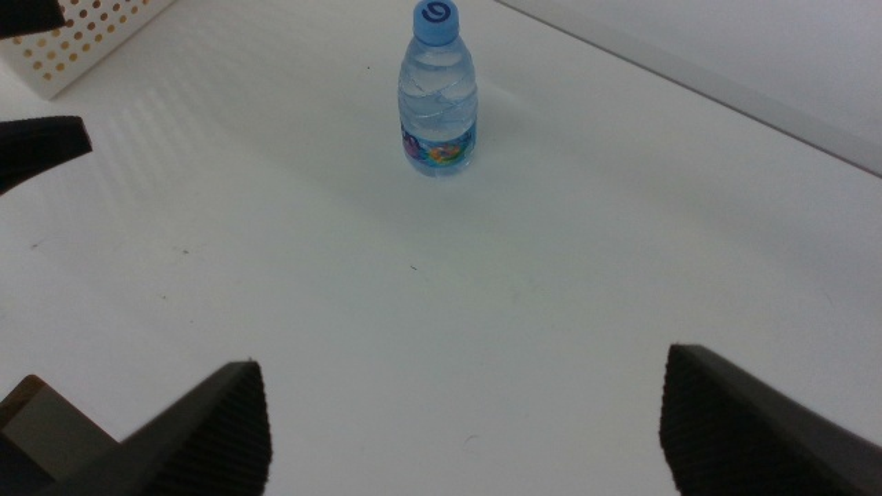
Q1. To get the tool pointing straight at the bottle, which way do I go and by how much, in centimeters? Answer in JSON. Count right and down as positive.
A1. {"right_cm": -1.0, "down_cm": -3.1}

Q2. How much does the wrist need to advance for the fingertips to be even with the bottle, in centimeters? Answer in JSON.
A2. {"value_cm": 38.8}

